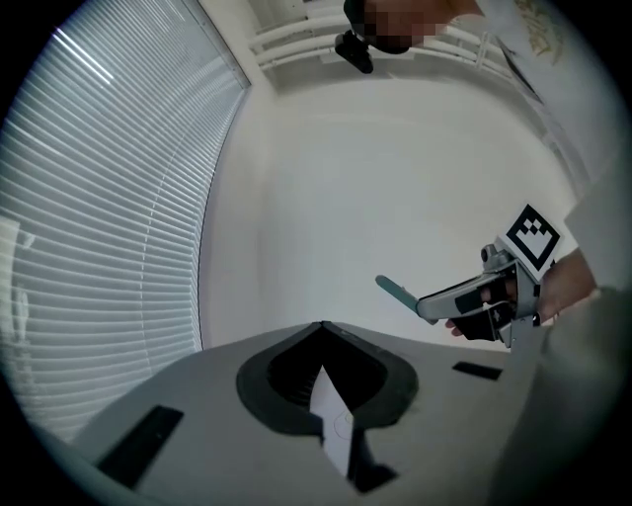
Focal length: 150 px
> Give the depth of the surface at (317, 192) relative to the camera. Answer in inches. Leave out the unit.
26.1
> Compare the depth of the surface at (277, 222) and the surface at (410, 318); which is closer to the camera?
surface at (410, 318)
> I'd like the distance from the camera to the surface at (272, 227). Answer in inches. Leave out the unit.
27.0
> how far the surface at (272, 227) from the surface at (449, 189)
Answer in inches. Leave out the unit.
33.5
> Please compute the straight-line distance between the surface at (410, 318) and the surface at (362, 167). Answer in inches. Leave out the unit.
26.7
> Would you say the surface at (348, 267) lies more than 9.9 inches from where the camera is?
yes
